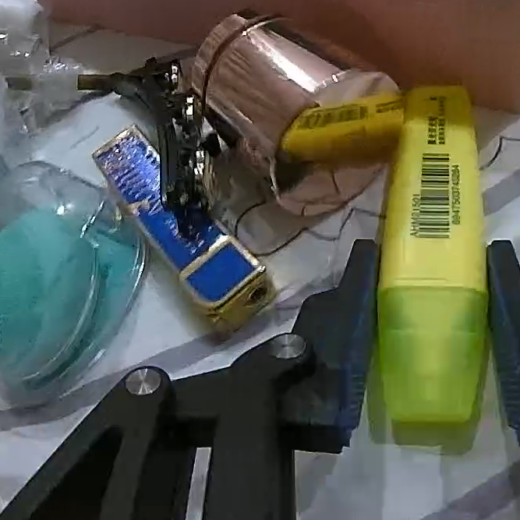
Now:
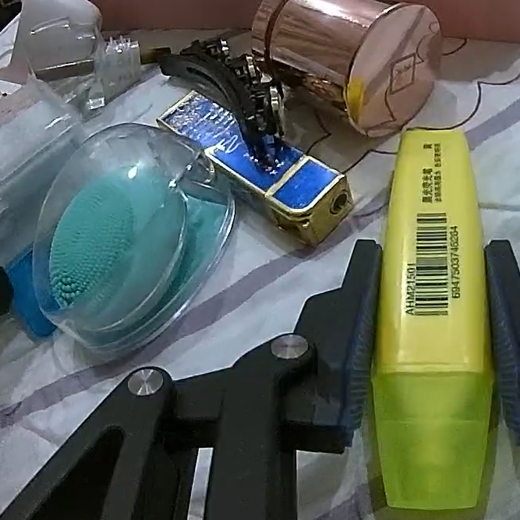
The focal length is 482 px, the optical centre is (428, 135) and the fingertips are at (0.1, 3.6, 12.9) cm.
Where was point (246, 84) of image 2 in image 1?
[180, 136]
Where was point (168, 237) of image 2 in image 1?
[76, 298]
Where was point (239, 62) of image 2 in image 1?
[181, 102]
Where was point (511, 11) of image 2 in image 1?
[494, 73]
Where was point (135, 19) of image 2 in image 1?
[100, 18]
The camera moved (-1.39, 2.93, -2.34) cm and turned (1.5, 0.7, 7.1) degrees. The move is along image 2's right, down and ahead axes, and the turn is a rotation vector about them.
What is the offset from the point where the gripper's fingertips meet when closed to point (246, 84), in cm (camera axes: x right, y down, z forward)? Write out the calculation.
Same point in image 1: (180, 136)
Lens distortion: significant, but it mostly cancels in the depth
With the camera's turn undone = (180, 136) rotated by (-1.5, -0.7, -7.1) degrees = (175, 180)
Disparity in y = 180 - 84 = 96 px
Pixels from centre = 180 - 135 = 45 px
Depth = (focal length * move down - pixels from centre * move ahead) / disparity = (482 * 2.93 - 45 * (-2.34)) / 96 = (1412.26 - (-105.3)) / 96 = 1517.56 / 96 = 15.8 cm
Right of the camera ≈ -6.3 cm
Down from the camera ≈ -1.8 cm
From the fingertips = (right, down, depth) - fingertips = (-6.3, -1.8, 15.8) - (0.1, 3.6, 12.9) = (-6.4, -5.4, 2.9) cm
Between the fingers? no
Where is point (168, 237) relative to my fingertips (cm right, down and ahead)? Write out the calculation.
Same point in image 1: (76, 298)
Lens distortion: too large to triangulate
Depth ≈ 11.2 cm
Right of the camera ≈ -6.9 cm
Down from the camera ≈ 2.7 cm
From the fingertips = (right, down, depth) - fingertips = (-6.9, 2.7, 11.2) - (0.1, 3.6, 12.9) = (-7.0, -0.9, -1.7) cm
Between the fingers? no
